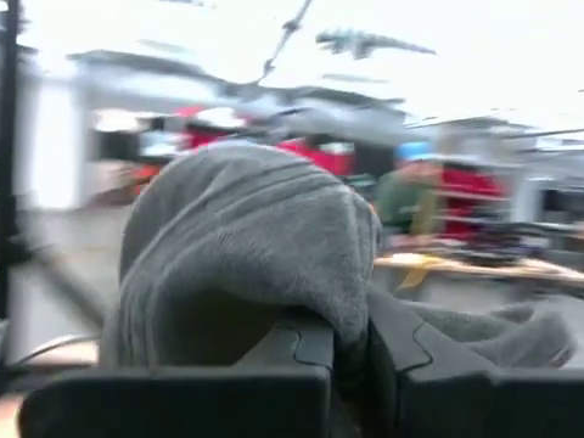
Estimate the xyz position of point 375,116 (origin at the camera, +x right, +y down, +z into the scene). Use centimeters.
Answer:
(102.2, -125.9, 478.9)

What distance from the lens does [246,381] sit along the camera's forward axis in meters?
0.034

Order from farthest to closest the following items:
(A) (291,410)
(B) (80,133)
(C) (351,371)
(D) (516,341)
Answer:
(B) (80,133)
(D) (516,341)
(C) (351,371)
(A) (291,410)

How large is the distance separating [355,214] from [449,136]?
5.209 meters

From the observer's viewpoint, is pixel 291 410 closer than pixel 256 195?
Yes

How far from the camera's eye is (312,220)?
0.285ft

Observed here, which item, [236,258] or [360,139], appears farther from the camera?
[360,139]

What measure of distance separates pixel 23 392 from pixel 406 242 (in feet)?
8.032

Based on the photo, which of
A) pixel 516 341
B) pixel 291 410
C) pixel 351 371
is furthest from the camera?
pixel 516 341

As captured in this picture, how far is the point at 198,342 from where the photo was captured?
3.82 inches

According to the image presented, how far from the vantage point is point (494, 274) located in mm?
2461

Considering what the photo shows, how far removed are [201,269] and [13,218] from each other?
0.583m

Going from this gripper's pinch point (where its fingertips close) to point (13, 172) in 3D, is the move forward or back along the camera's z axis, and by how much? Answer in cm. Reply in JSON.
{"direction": "forward", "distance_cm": 42.5}

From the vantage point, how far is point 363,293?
8.2cm

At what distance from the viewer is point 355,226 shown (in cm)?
8.7

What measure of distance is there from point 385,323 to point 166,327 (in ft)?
0.175

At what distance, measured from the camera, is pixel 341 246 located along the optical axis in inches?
3.32

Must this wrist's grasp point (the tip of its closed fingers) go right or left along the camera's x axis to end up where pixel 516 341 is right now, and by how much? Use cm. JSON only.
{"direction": "right", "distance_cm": 6.4}

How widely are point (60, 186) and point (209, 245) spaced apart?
5.464 meters

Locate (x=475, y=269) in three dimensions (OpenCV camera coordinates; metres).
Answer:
(1.156, 0.319, 2.445)

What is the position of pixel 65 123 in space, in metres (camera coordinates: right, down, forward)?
(-2.740, -1.153, 4.739)

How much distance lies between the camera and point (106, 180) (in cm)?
479.4

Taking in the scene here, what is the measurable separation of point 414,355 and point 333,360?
0.045 ft

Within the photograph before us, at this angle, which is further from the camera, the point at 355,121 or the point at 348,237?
the point at 355,121

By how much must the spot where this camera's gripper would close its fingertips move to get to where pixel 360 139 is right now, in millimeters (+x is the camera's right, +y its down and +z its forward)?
(831, -995, 4689)

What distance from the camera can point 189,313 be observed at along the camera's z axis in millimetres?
94

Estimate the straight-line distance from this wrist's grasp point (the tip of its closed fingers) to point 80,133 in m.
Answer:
5.396
